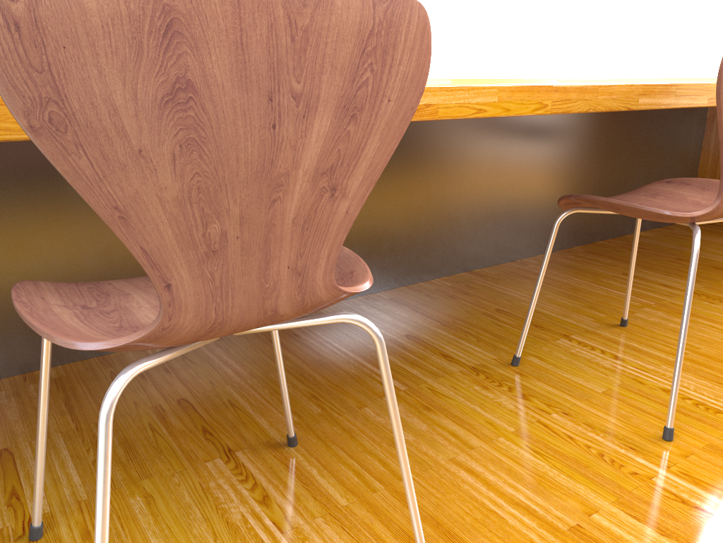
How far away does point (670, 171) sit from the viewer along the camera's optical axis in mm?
2606

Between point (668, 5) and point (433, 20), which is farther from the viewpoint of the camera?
point (433, 20)

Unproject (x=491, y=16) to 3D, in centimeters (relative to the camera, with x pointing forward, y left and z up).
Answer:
(236, -49, 96)

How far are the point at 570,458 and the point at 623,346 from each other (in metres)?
0.54

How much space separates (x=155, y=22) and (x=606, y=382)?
3.85ft

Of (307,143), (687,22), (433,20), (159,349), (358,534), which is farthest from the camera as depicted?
(433,20)

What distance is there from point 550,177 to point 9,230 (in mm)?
1666

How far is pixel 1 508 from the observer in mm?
936

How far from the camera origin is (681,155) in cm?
262

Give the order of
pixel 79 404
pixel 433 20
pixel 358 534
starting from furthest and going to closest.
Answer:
pixel 433 20 > pixel 79 404 > pixel 358 534

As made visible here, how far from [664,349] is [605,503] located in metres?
0.66

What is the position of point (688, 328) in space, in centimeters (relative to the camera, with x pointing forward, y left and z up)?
(161, -84, -15)

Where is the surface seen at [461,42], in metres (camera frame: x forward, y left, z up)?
(2.48, -0.40, 0.90)

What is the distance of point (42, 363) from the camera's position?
2.60 feet

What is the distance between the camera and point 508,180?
2.06m

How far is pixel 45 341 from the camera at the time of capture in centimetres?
79

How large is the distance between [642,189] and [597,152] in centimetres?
94

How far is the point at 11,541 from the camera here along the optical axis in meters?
0.87

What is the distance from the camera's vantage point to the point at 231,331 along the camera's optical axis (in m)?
0.62

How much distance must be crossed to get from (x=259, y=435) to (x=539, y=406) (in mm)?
543

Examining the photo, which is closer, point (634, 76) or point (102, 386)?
point (102, 386)

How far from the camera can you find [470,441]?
3.64 ft

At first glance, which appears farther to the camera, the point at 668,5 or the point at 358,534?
the point at 668,5
